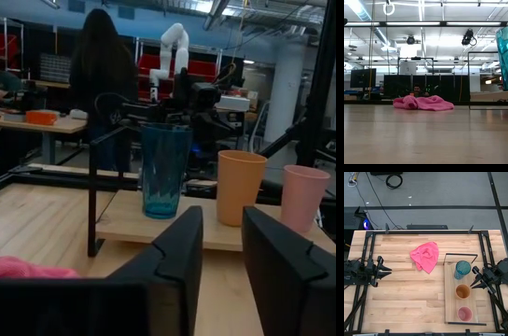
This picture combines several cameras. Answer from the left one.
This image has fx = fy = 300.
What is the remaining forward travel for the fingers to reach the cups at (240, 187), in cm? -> 36.5 centimetres.
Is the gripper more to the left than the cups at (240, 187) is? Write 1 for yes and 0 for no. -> 1
